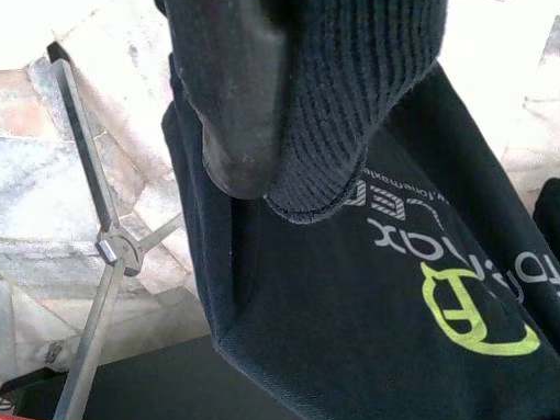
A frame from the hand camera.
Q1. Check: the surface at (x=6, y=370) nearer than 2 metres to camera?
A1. Yes.

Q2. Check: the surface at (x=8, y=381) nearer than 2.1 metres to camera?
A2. Yes.

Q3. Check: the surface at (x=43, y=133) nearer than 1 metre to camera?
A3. Yes.

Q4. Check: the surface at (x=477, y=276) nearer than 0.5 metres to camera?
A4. Yes.

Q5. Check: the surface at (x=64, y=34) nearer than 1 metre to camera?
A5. Yes.

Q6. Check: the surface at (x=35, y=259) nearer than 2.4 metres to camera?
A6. Yes.

